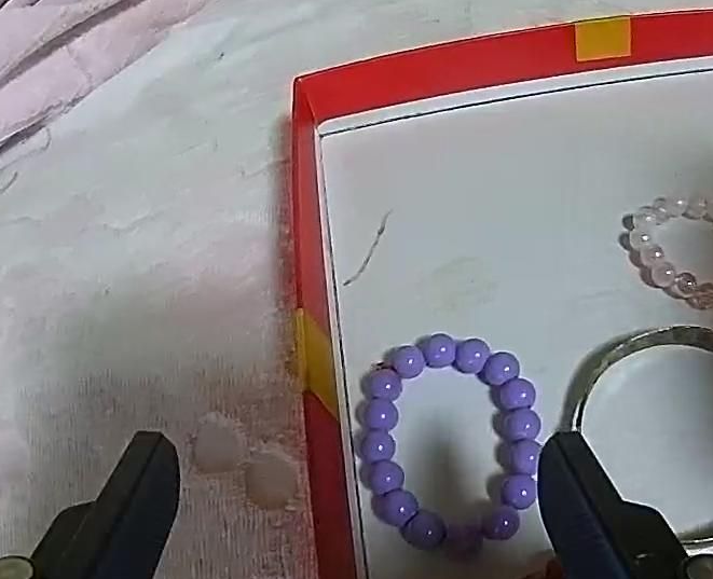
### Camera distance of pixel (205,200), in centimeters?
around 26.4 cm

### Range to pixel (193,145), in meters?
around 0.292 m

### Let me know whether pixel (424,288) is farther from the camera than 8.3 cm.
yep

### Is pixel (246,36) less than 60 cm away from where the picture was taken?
yep

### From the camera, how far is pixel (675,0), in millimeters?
around 300 mm

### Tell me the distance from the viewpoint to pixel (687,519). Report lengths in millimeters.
around 146 mm

